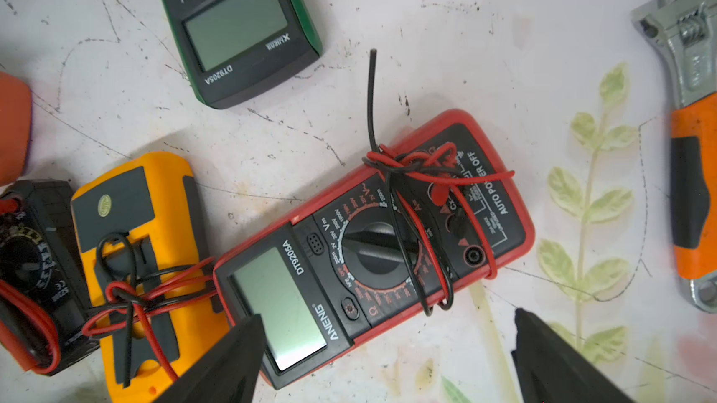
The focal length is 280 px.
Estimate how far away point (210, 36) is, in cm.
17.9
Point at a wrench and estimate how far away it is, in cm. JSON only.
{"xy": [682, 21], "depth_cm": 16.5}
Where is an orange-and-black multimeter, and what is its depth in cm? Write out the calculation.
Pixel: (138, 218)
Opposite edges: (89, 292), (199, 267)
Apparent size = sqrt((199 - 89)**2 + (292 - 267)**2) = 113 px
True size ~ 7.1 cm
Depth = focal length * true size / apparent size = 280 * 7.1 / 113 = 17.6 cm
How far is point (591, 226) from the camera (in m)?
0.181
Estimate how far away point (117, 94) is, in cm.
21.4
